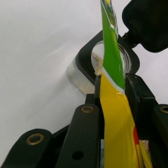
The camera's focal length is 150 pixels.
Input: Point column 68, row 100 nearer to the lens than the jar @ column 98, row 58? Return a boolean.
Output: False
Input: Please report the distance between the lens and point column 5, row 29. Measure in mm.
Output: Around 243 mm
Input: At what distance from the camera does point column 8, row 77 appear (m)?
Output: Around 0.234 m
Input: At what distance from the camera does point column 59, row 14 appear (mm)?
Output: Around 272 mm
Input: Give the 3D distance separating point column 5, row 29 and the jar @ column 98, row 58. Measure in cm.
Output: Around 15.1 cm
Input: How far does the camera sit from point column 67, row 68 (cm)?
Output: Around 26.1 cm
